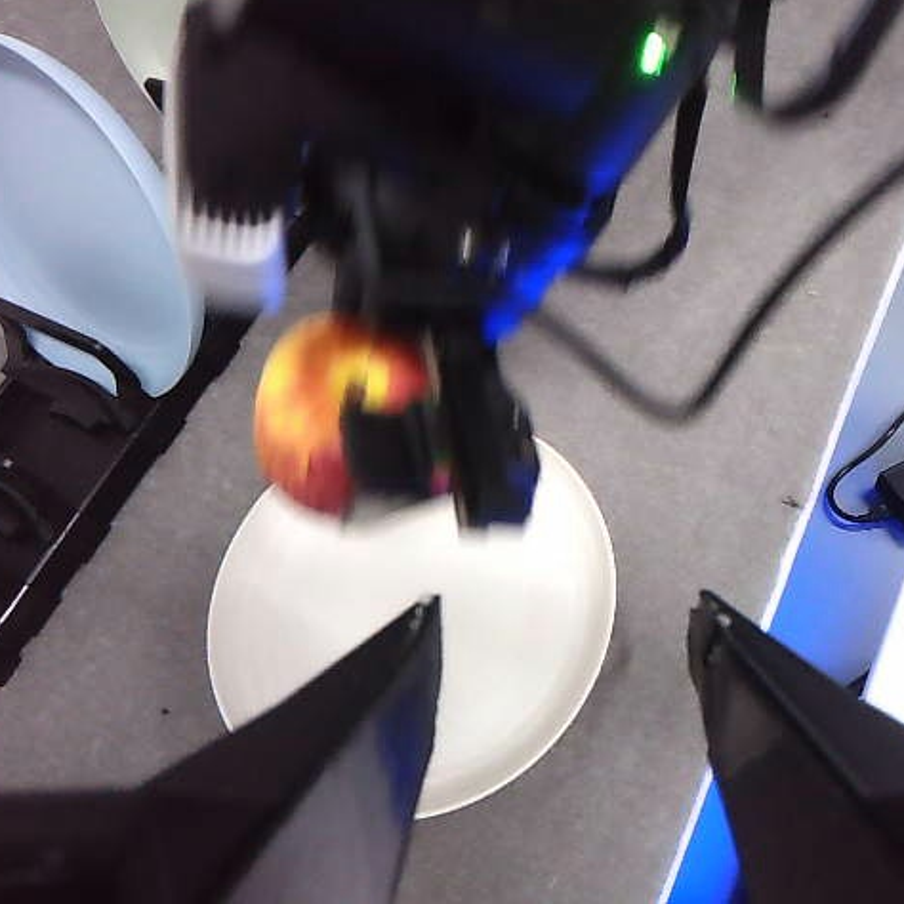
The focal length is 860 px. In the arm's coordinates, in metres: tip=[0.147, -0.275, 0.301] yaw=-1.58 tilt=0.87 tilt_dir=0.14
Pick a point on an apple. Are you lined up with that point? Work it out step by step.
Apple: pixel (325, 410)
Spot straight below the gripper: (689, 837)
Error right in the picture: about -0.077 m
Error up in the picture: about 0.086 m
Picture right, in the arm's axes = (cos(yaw), sin(yaw)) = (cos(-1.58), sin(-1.58)) = (-0.009, -1.000)
Picture up, in the arm's axes = (-sin(yaw), cos(yaw)) = (1.000, -0.009)
Move = error right * picture right + error up * picture up = -0.077 * (-0.009, -1.000) + 0.086 * (1.000, -0.009) = (0.087, 0.076) m
Goal = tip + move = (0.147, -0.275) + (0.087, 0.076) = (0.234, -0.199) m
Length of the move = sqrt(0.087^2 + 0.076^2) = 0.116 m
Lined up (within 0.02 m)? 0.116 >= 0.02, so no
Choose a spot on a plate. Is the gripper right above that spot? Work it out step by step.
Plate: pixel (496, 647)
Spot straight below the gripper: (689, 837)
Error right in the picture: about -0.085 m
Error up in the picture: about 0.083 m
Picture right, in the arm's axes = (cos(yaw), sin(yaw)) = (cos(-1.58), sin(-1.58)) = (-0.009, -1.000)
Picture up, in the arm's axes = (-sin(yaw), cos(yaw)) = (1.000, -0.009)
Move = error right * picture right + error up * picture up = -0.085 * (-0.009, -1.000) + 0.083 * (1.000, -0.009) = (0.084, 0.084) m
Goal = tip + move = (0.147, -0.275) + (0.084, 0.084) = (0.231, -0.191) m
Length of the move = sqrt(0.084^2 + 0.084^2) = 0.119 m
Lined up (within 0.02 m)? 0.119 >= 0.02, so no
